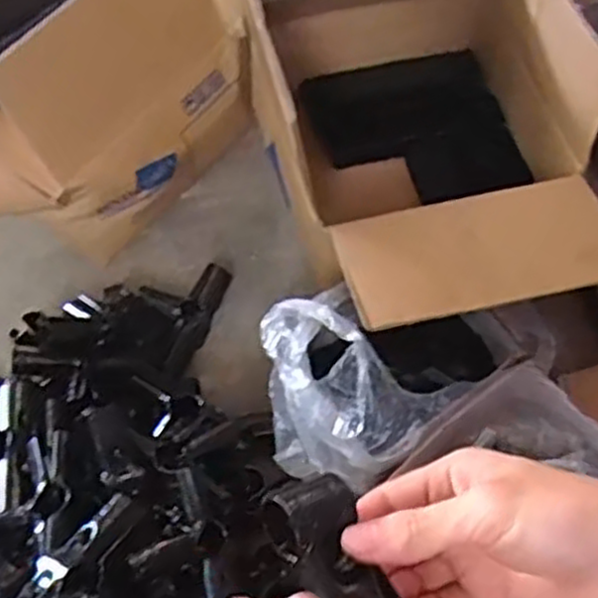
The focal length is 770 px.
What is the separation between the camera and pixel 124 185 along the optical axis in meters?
0.88

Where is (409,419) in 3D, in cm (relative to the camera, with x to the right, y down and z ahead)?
(9.7, 10.7, 66.2)

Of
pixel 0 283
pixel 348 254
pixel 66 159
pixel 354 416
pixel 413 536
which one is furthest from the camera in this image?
pixel 0 283

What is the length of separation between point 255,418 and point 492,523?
482 mm

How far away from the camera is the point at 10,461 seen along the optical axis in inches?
26.25

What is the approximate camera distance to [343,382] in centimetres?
67.6

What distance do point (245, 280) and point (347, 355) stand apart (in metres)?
0.25

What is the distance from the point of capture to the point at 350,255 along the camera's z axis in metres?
0.74

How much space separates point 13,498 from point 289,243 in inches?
16.66

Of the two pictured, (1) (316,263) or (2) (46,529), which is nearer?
(2) (46,529)

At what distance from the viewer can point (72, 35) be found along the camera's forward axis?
799 millimetres

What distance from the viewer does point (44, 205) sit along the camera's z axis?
828 millimetres

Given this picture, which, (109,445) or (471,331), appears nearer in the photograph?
(109,445)

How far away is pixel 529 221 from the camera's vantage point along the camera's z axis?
28.96 inches

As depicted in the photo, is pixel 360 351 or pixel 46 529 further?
pixel 360 351

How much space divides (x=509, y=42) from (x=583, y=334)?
0.36 m

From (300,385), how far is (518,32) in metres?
0.50

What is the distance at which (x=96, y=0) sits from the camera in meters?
0.81

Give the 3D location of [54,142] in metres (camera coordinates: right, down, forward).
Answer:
(-0.237, -0.151, 0.809)

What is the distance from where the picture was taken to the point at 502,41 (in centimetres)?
93.0

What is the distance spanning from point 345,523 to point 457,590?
78 millimetres

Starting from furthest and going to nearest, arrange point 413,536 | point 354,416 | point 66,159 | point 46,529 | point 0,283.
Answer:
point 0,283 > point 66,159 > point 354,416 > point 46,529 > point 413,536

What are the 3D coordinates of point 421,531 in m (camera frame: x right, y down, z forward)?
(0.051, 0.096, 0.308)
